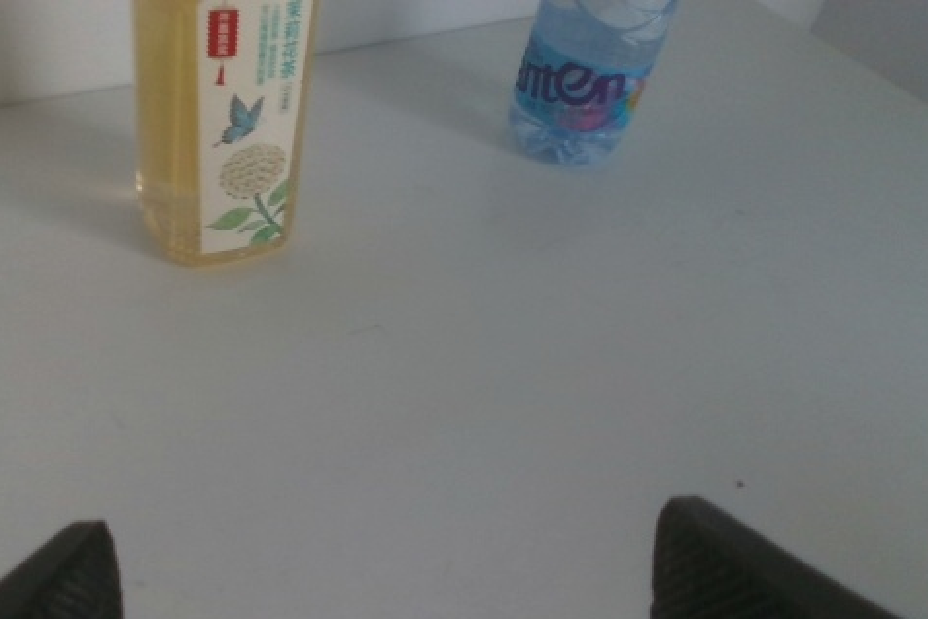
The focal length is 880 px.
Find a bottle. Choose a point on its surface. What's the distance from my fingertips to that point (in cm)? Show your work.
Where the fingertips would meet: at (398, 567), depth ≈ 11.9 cm
Bottle: at (226, 55), depth ≈ 31.1 cm
Ahead = object depth - fingertip depth = 31.1 - 11.9 = 19.2 cm
Right of the fingertips ≈ -5.4 cm
Down from the fingertips ≈ -13.4 cm
Total distance = √(ahead² + right² + down²) = √(19.2² + (-5.4)² + (-13.4)²) = 24.0 cm
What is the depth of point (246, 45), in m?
0.311
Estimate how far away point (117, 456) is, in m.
0.309
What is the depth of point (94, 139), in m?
0.435
